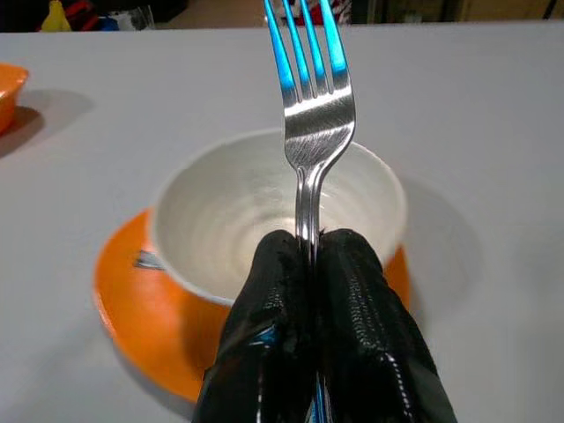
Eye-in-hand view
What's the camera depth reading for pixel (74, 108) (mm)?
467
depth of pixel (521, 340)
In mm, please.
211
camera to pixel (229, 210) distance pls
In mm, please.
257
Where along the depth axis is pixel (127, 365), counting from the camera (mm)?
219
